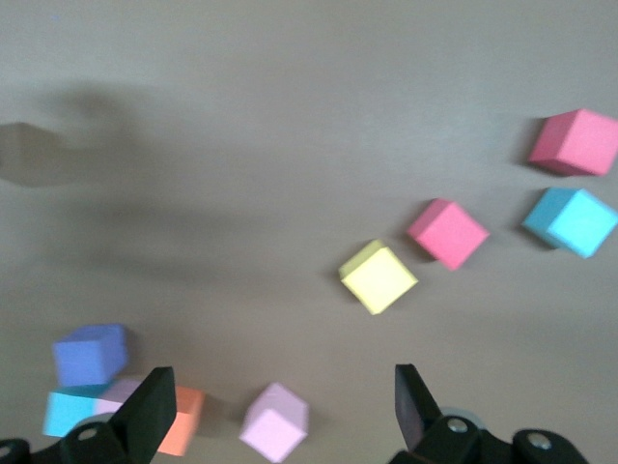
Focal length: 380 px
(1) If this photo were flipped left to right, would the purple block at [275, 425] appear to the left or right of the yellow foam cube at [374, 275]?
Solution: Right
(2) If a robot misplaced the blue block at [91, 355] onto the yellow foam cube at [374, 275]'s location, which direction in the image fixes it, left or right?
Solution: Left
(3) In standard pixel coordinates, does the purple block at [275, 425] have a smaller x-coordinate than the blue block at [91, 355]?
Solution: No
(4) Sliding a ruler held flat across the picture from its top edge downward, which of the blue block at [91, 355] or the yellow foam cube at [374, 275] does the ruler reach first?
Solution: The yellow foam cube
